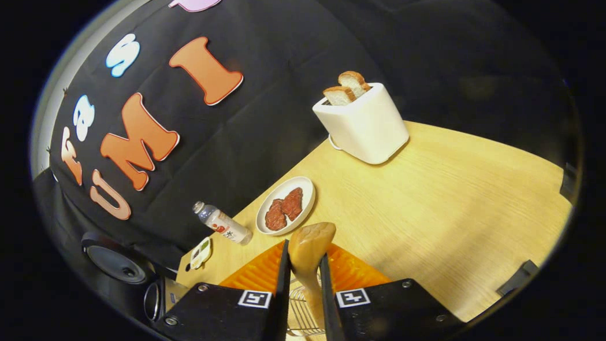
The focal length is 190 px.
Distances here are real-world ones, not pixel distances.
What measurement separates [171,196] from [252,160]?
15.98 inches

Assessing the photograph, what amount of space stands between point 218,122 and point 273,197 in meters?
0.34

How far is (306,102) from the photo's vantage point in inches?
23.75

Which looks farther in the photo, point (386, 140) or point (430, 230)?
point (386, 140)

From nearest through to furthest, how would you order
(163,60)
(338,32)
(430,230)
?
(430,230) < (163,60) < (338,32)

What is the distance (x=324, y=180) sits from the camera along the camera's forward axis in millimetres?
480

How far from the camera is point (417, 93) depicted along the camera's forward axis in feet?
1.76

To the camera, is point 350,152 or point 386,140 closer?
point 386,140

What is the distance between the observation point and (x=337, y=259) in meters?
0.12

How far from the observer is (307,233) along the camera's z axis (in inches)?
4.89

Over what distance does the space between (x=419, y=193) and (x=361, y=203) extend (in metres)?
0.12

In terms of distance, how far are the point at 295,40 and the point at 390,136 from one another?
0.51 metres

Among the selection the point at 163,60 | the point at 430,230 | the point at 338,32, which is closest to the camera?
the point at 430,230

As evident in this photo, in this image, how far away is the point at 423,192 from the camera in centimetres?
25.5

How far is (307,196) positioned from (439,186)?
31.4cm

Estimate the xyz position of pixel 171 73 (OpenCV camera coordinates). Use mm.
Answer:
(-469, -377, 439)

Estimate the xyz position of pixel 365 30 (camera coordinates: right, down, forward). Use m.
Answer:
(0.229, -0.563, 0.450)

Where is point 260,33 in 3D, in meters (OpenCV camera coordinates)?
(-0.149, -0.537, 0.459)

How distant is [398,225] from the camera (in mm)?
248

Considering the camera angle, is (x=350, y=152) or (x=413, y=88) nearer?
(x=350, y=152)

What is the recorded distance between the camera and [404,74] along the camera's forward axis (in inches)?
20.05

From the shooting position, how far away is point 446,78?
0.39 meters

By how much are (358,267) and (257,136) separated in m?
0.59
